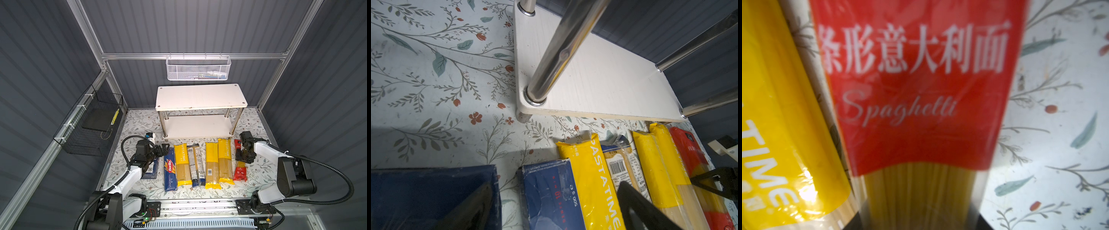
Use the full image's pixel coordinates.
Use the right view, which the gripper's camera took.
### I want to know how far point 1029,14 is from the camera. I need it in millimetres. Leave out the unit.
68

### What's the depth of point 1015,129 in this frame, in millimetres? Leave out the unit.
89

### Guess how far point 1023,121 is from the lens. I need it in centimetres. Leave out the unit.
8.7

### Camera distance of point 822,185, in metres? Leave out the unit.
0.083

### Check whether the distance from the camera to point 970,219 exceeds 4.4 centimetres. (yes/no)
Yes.

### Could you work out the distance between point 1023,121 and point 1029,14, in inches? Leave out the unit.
2.3

